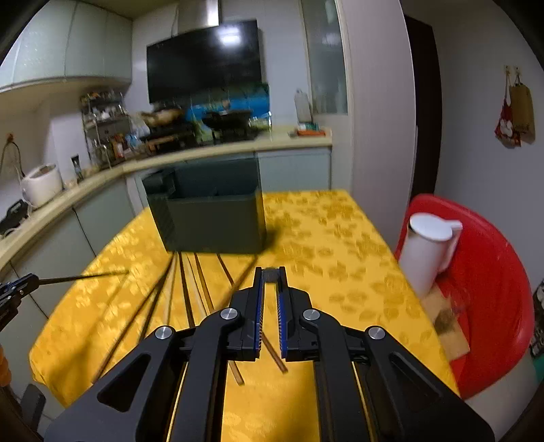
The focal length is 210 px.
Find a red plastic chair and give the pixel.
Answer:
(482, 272)

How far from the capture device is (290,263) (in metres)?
0.344

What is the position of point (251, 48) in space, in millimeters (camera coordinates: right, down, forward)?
(-123, -1165, 1031)

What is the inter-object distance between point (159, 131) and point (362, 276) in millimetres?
1276

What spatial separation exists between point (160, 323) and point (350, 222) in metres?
0.412

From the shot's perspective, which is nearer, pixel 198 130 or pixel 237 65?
pixel 237 65

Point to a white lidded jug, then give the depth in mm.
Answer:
(428, 252), 410 mm

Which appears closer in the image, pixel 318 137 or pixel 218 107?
pixel 318 137

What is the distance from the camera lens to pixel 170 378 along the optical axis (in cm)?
4.3

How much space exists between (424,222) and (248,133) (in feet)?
3.737

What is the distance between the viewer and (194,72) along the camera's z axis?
1094 millimetres

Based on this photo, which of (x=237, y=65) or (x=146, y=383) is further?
(x=237, y=65)

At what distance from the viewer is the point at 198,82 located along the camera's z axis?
1.137 metres

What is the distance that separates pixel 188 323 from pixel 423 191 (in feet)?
7.211

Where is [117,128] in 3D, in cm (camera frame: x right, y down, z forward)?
(-120.2, -74.8, 119.8)

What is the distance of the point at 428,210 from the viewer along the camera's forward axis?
546 mm

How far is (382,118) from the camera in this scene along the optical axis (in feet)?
2.135

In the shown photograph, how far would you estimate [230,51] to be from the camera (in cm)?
103.6

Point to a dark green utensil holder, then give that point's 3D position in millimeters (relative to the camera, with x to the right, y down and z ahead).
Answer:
(210, 221), at (-100, -3, 345)

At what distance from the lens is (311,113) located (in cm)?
131.5
